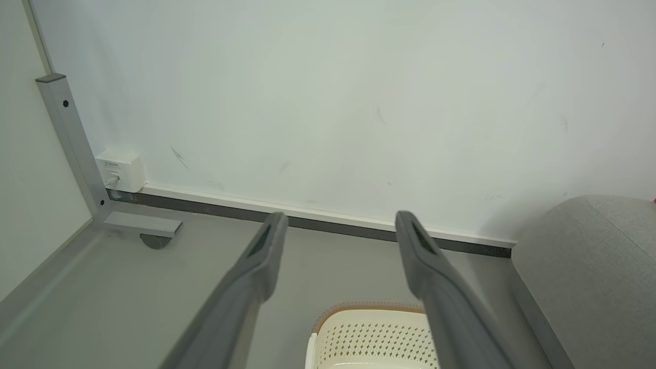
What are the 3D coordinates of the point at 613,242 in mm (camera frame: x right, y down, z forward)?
(523, 105, 446)

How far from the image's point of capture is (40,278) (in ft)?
1.618

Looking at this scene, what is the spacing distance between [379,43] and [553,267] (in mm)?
596

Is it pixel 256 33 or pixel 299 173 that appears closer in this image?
pixel 256 33

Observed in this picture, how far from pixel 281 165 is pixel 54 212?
1.524ft

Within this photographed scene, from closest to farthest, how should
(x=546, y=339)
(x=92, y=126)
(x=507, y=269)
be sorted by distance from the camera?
1. (x=546, y=339)
2. (x=92, y=126)
3. (x=507, y=269)

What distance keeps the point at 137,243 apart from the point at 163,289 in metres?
0.166

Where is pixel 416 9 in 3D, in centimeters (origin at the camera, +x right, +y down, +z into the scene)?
(16.5, -32.9, 50.2)

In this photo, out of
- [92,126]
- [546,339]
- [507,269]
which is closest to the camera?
[546,339]

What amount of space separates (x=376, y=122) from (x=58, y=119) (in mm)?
616

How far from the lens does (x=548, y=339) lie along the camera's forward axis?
522mm

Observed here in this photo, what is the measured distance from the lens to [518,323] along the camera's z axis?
0.626 metres

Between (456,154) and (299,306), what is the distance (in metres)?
0.525

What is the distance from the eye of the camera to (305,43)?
544 mm

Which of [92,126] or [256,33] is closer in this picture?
[256,33]

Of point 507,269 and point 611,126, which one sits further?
point 507,269

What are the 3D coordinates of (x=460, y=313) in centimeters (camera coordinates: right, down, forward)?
(3.2, 3.1, 6.1)

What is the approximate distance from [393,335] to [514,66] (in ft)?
1.957

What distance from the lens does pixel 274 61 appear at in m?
0.563

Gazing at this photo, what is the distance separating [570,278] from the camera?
0.493 meters

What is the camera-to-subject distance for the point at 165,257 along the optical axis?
2.095 feet

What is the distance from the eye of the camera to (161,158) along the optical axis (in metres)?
0.700

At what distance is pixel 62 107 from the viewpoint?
18.43 inches
